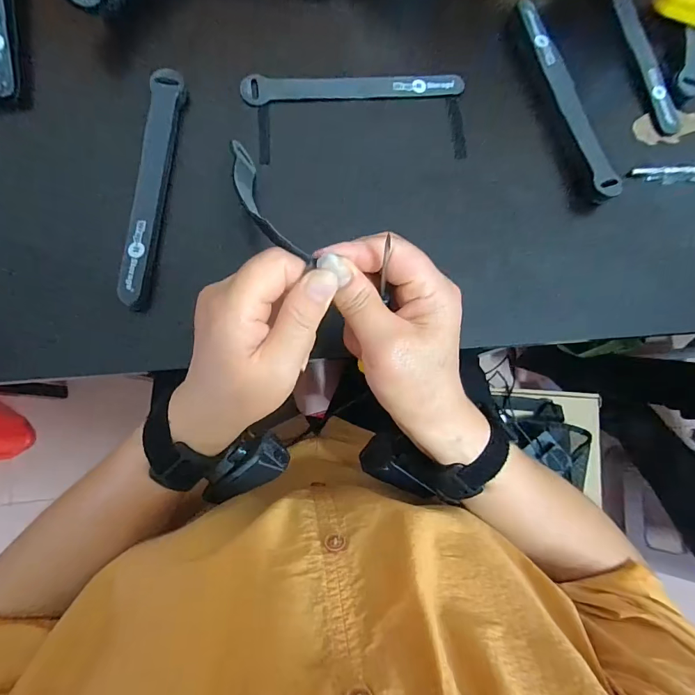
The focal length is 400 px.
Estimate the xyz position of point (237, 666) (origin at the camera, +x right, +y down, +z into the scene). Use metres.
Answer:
(-0.051, 0.147, 0.173)

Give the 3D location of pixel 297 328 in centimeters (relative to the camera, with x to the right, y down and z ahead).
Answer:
(-2.8, -1.0, 22.1)

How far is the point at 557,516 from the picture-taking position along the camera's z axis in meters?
0.295

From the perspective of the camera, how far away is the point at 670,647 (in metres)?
0.228

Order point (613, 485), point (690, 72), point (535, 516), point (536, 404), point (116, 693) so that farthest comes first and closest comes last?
point (613, 485), point (536, 404), point (690, 72), point (535, 516), point (116, 693)

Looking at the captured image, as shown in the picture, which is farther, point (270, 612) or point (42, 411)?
point (42, 411)

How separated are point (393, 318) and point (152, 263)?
21.1 centimetres

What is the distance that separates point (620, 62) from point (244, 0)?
1.207ft

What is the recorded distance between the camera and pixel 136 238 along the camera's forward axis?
0.315 m

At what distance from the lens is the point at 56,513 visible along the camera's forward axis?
26.4 cm

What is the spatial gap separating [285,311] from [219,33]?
0.363 m

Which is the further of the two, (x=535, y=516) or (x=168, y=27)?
(x=168, y=27)

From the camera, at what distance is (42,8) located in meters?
0.351

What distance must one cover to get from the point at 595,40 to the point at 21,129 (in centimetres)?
54.9

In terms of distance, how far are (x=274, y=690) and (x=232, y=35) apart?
1.765 feet

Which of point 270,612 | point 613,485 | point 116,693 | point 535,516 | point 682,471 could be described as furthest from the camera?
point 613,485

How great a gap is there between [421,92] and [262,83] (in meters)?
0.143

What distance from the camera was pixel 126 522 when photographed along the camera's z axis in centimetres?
27.2

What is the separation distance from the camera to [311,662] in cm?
18.8

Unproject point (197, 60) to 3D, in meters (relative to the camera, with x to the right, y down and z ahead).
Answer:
(-0.153, -0.288, 0.415)

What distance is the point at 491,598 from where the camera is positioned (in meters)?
0.217

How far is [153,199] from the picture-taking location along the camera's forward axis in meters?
0.322

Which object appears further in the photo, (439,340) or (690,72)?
(690,72)
